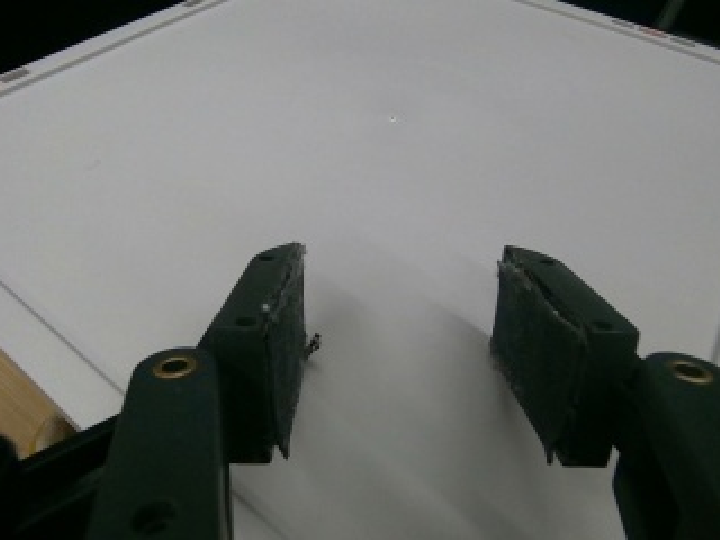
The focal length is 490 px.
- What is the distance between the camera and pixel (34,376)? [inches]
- 3.9 inches
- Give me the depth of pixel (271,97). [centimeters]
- 17.4 centimeters
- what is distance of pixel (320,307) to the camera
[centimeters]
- 11.8 centimeters
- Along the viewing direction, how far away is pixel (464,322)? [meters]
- 0.117 meters
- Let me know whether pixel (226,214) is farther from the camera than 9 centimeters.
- Yep
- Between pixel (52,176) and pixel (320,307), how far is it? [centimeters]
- 9.2 centimeters
